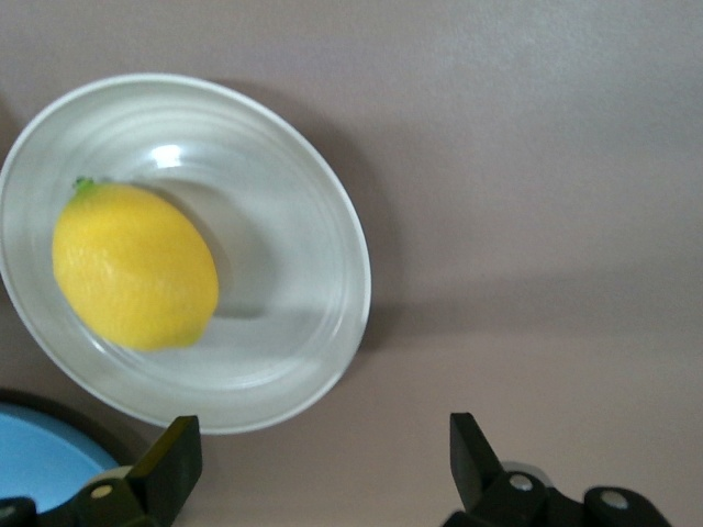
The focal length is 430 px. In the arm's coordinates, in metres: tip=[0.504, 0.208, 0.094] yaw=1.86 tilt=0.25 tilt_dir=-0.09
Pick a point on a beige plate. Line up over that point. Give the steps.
Beige plate: pixel (309, 286)
Going straight down, the gripper lands at: (345, 328)
Gap right in the picture ≈ -0.021 m
Gap up in the picture ≈ 0.021 m
Picture right, in the arm's axes = (cos(yaw), sin(yaw)) = (cos(1.86), sin(1.86)) = (-0.285, 0.958)
Picture up, in the arm's axes = (-sin(yaw), cos(yaw)) = (-0.958, -0.285)
Move = gap right × picture right + gap up × picture up = -0.021 × (-0.285, 0.958) + 0.021 × (-0.958, -0.285) = (-0.014, -0.026) m
Target = tip + move = (0.504, 0.208) + (-0.014, -0.026) = (0.490, 0.182) m
Distance to move = √((-0.014)² + (-0.026)²) = 0.030 m
Already lined up (within 0.02 m)? 0.030 ≥ 0.02, so no
